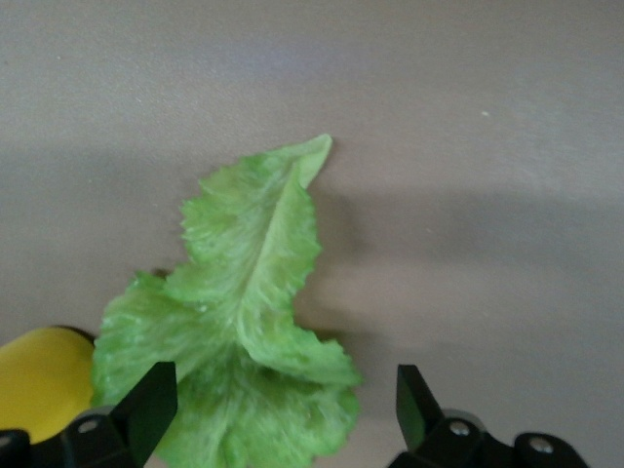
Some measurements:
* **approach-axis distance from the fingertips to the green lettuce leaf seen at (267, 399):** 0.4 inches
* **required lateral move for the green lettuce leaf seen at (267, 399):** Left
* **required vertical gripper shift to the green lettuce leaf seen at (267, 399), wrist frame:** Down by 0.7 inches
